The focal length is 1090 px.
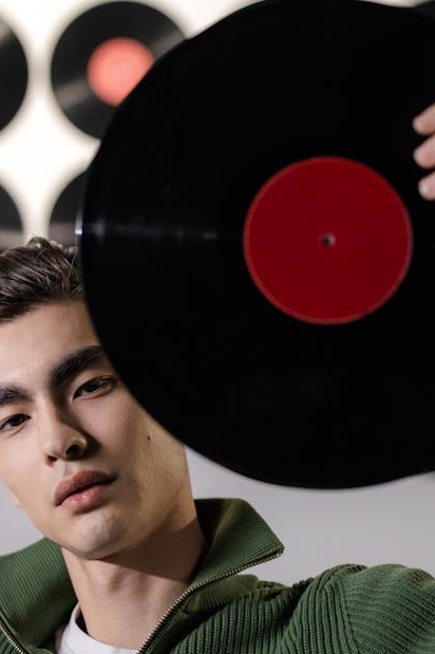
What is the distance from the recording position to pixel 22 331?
3.87 ft

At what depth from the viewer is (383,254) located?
765 millimetres

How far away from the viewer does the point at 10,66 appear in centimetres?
195

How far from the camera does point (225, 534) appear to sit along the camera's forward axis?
3.88 feet

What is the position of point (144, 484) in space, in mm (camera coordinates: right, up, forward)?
(-76, -163, 1127)

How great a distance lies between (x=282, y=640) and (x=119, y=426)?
0.89 ft

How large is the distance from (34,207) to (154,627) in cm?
100

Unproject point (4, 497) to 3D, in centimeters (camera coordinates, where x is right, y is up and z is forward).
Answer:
(-38, -30, 191)

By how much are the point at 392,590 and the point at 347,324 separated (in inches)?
14.3

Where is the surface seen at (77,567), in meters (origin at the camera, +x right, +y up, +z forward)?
(-0.15, -0.27, 1.19)

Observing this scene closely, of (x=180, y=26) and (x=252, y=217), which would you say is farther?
(x=180, y=26)

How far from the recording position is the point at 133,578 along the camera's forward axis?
116 cm

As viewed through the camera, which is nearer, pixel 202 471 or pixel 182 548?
pixel 182 548

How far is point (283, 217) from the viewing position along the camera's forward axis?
0.78m

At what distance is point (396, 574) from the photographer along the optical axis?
1.04 metres

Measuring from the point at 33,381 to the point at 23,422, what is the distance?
0.05 meters

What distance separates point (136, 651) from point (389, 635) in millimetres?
290

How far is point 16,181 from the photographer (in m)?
1.94

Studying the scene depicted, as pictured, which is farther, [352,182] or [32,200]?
[32,200]

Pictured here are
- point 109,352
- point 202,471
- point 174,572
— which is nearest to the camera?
point 109,352

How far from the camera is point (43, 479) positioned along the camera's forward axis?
43.8 inches

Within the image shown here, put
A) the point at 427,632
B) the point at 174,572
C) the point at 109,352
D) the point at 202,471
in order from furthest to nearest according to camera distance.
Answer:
1. the point at 202,471
2. the point at 174,572
3. the point at 427,632
4. the point at 109,352

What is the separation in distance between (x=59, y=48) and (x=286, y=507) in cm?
90
